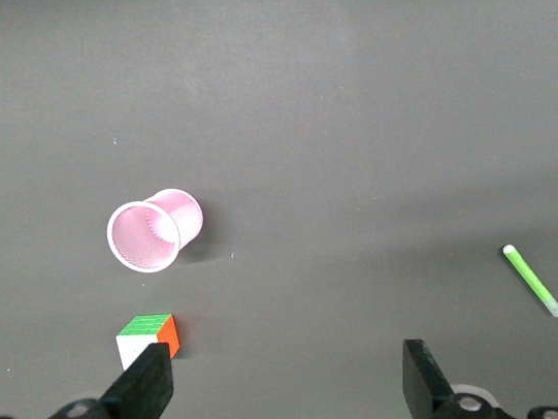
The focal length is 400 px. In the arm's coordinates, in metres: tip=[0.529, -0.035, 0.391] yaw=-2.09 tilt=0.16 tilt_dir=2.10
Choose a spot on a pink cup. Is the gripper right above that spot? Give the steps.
Pink cup: at (149, 231)
Going straight down, the gripper lands at: (329, 195)
Offset right in the image ≈ -0.249 m
Offset up in the image ≈ -0.046 m
Image right, in the arm's axes = (cos(yaw), sin(yaw)) = (cos(-2.09), sin(-2.09)) = (-0.496, -0.868)
Image up, in the arm's axes = (-sin(yaw), cos(yaw)) = (0.868, -0.496)
Move = offset right × image right + offset up × image up = -0.249 × (-0.496, -0.868) + (-0.046) × (0.868, -0.496) = (0.084, 0.239) m
Target = tip + move = (0.529, -0.035) + (0.084, 0.239) = (0.613, 0.204) m
Distance to move = √(0.084² + 0.239²) = 0.253 m
Lined up (within 0.02 m)? 0.253 ≥ 0.02, so no
